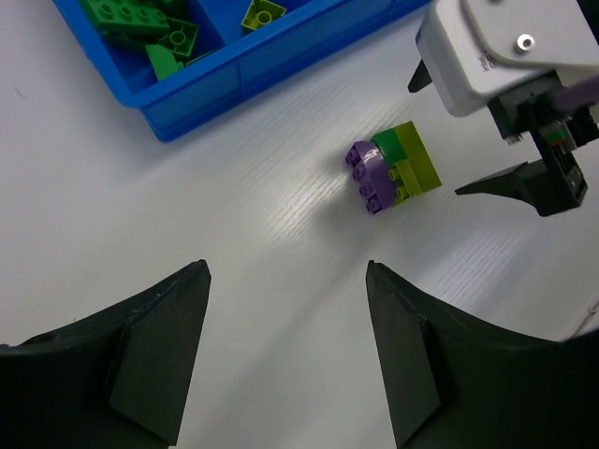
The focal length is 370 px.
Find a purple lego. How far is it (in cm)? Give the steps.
Location: (365, 158)
Endpoints: (357, 142), (386, 207)
Size in pixels = √((386 - 357)² + (207 - 142)²) = 71 px
Physical size ≈ 6.1 cm
Distance from the camera = focal length × physical size / size in pixels = 370 × 6.1 / 71 = 31.8 cm
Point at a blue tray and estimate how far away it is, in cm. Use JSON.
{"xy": [250, 63], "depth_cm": 29.2}
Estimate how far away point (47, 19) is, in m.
0.335
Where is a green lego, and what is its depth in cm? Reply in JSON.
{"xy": [129, 16], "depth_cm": 28.2}
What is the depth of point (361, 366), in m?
0.318
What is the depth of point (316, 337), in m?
0.318
